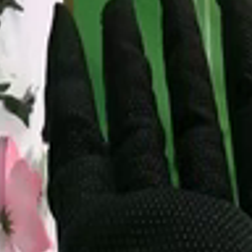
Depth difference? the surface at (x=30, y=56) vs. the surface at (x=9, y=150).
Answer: 6.7 cm
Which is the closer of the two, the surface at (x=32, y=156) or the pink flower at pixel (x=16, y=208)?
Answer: The pink flower at pixel (x=16, y=208)
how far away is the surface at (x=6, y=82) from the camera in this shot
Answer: 29.6 cm
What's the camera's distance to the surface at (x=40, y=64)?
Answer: 37.8 cm
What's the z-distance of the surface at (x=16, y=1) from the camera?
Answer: 32.2 cm
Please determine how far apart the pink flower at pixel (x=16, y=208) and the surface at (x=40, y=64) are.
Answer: 13.8 cm
